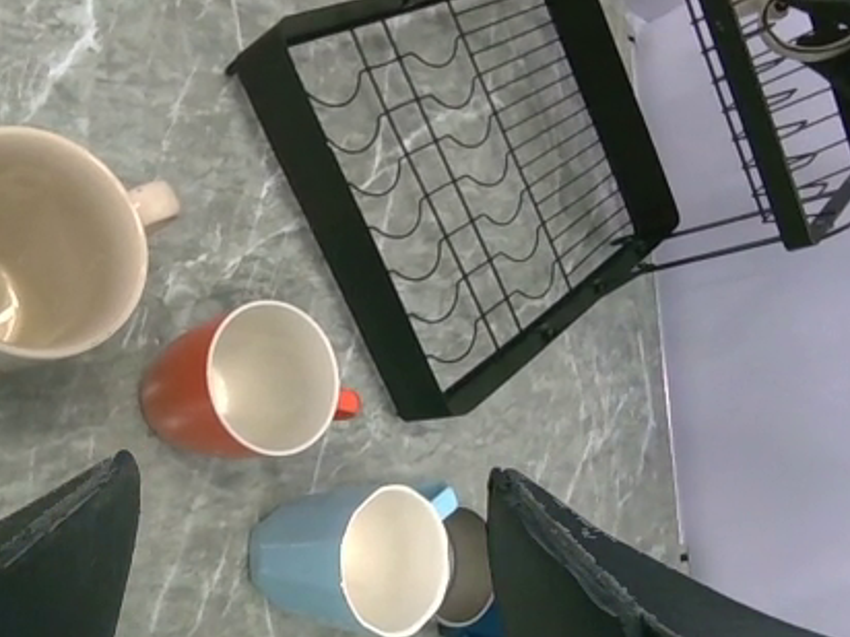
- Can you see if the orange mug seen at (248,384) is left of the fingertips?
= yes
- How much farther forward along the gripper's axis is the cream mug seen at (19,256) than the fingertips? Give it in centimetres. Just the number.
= 23.5
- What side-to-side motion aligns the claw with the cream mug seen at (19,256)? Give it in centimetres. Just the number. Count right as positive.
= -16.6
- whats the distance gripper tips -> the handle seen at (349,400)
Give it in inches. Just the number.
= 12.7
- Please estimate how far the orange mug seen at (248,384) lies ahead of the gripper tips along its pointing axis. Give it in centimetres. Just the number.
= 23.2
